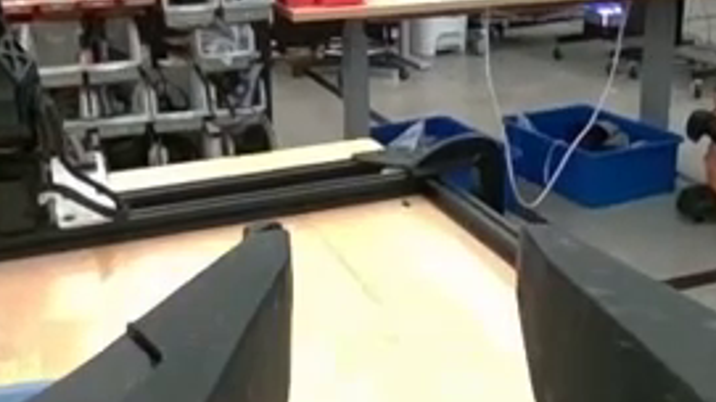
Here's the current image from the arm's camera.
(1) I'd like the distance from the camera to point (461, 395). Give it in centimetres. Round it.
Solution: Roughly 52 centimetres.
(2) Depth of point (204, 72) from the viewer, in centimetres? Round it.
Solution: Somewhere near 230 centimetres.
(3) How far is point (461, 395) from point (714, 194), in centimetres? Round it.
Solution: Best guess: 251 centimetres.
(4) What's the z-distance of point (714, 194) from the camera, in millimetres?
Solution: I'd estimate 2776 millimetres.
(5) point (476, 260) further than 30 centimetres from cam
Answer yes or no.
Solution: yes
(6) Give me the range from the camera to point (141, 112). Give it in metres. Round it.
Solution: Close to 2.28 metres.
